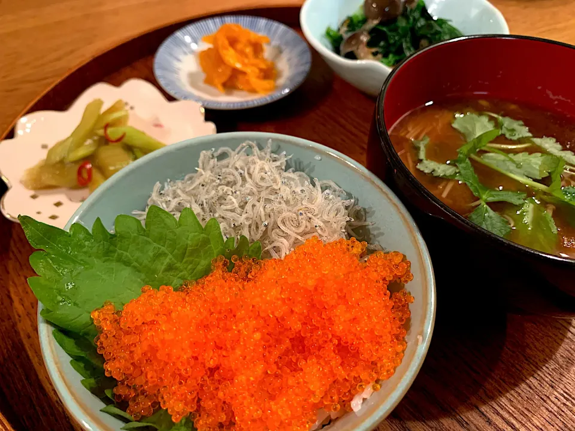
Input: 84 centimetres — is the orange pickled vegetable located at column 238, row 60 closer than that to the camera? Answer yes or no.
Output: Yes.
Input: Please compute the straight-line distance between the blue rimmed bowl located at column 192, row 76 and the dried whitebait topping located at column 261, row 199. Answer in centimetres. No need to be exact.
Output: 14 centimetres.
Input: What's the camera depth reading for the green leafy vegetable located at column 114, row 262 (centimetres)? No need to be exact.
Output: 23 centimetres.
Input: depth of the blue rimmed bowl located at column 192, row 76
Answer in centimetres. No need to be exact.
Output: 37 centimetres.
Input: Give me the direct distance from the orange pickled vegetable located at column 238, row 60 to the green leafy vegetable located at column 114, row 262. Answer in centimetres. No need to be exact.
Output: 17 centimetres.
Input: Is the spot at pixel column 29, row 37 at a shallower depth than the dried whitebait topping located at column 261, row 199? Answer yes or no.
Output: No.
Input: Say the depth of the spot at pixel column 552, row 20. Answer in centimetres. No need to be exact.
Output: 37 centimetres.
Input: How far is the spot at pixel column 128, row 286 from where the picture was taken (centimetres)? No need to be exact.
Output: 23 centimetres.
